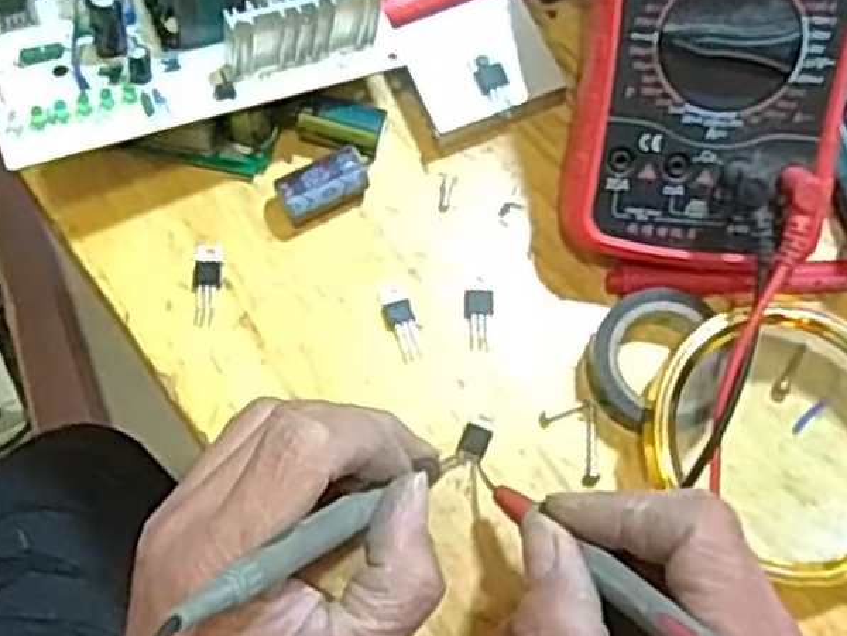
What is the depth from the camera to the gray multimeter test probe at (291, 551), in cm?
32.2
